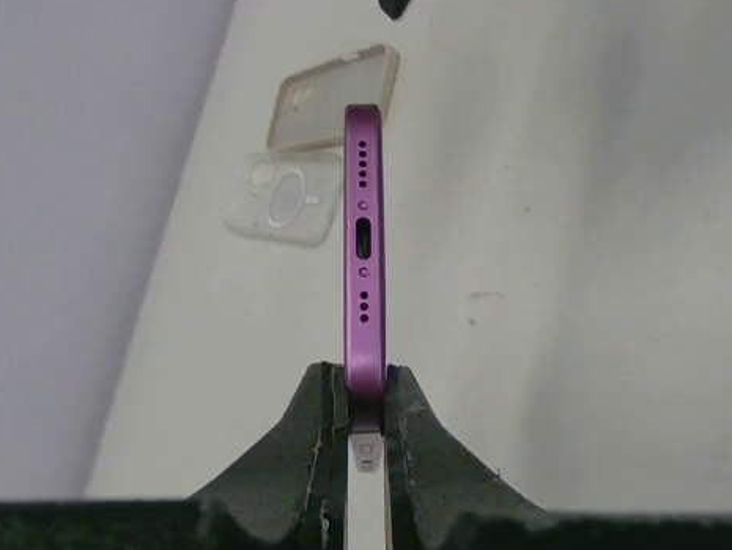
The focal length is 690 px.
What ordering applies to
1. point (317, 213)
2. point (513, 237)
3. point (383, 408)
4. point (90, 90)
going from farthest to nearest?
point (90, 90)
point (317, 213)
point (513, 237)
point (383, 408)

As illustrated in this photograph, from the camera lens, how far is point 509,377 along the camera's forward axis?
0.370 metres

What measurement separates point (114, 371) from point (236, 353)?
0.761 feet

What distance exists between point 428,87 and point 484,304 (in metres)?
0.179

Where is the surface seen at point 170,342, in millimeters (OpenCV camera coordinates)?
(-192, 67, 678)

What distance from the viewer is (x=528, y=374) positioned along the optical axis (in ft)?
1.186

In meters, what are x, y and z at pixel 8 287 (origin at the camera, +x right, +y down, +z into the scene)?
(-0.351, 0.013, 0.675)

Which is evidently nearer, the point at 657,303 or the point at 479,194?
the point at 657,303

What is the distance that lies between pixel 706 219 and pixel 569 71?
0.133m

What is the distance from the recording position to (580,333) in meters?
0.345

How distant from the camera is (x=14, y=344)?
2.240ft

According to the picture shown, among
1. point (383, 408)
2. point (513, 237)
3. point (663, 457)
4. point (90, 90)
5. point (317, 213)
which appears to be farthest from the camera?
point (90, 90)

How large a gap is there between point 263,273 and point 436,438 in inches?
19.61

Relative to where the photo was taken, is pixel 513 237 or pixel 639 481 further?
pixel 513 237

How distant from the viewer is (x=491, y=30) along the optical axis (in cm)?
45.9

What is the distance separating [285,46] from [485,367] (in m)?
0.422

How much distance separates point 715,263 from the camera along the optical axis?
30.4cm

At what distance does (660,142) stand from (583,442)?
154 millimetres

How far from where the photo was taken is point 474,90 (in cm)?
45.7

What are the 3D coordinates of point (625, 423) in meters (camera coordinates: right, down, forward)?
(0.121, 0.069, 0.313)

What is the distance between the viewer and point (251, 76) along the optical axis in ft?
2.321

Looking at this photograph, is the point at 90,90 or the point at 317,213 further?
the point at 90,90

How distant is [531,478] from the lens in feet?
1.119
